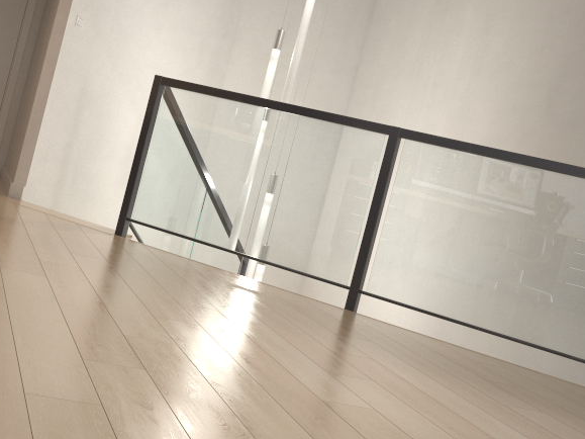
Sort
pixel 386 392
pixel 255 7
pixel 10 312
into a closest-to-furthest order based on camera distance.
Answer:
pixel 10 312 → pixel 386 392 → pixel 255 7

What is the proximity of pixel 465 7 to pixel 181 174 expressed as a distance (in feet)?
9.25

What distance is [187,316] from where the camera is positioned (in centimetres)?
342

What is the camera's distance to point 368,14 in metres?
8.36

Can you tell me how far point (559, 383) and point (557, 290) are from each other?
1.51ft

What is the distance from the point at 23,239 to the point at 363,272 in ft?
5.75

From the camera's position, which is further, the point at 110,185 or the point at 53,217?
the point at 110,185

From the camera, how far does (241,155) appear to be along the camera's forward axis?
16.8ft

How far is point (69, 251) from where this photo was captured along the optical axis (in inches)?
168

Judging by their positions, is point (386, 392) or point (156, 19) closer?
point (386, 392)

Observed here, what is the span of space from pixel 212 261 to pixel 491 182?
262 centimetres

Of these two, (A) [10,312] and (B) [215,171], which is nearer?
(A) [10,312]

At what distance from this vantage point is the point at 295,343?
3.46 meters

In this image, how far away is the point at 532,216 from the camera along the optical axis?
14.7ft

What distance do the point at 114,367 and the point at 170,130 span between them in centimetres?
306

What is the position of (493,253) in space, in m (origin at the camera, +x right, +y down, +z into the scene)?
(1.00, 0.17, 4.54)

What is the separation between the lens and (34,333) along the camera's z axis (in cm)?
255

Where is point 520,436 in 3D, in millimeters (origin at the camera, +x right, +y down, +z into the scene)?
(719, 682, 2914)

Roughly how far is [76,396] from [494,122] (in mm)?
4561

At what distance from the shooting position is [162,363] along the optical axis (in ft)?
8.52

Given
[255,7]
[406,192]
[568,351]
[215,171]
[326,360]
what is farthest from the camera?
[255,7]

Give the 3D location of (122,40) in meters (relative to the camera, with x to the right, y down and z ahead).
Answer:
(-1.25, -1.31, 6.49)

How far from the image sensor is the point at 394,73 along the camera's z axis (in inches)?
301
